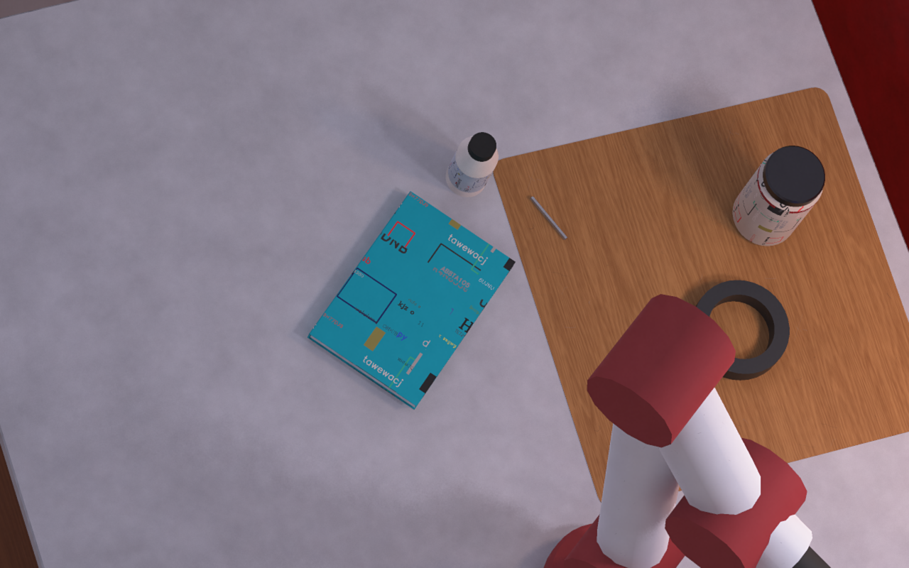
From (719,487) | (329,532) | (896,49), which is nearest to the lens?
(719,487)

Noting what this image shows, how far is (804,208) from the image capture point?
394.6 centimetres

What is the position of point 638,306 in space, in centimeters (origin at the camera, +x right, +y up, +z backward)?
(20.6, -2.5, -400.3)

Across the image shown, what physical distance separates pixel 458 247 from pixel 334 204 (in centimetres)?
14.6

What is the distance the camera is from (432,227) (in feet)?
13.040

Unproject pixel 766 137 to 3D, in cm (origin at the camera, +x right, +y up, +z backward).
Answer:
(35.8, 16.8, -410.0)

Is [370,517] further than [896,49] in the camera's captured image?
No

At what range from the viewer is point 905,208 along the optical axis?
474.7 cm

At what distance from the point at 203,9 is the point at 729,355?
3.141 feet

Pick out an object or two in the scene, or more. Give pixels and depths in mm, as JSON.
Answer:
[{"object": "book", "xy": [411, 299], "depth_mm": 3942}, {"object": "jar", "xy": [779, 195], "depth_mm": 3926}]

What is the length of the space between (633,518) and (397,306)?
0.486 meters

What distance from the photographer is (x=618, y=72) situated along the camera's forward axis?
13.431 ft

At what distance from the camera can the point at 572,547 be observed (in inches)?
151.98

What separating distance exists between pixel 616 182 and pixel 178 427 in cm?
58.3

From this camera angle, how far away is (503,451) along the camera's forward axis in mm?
3919

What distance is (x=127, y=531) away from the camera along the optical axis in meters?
3.813

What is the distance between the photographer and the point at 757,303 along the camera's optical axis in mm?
4013

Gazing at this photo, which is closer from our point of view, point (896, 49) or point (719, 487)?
point (719, 487)
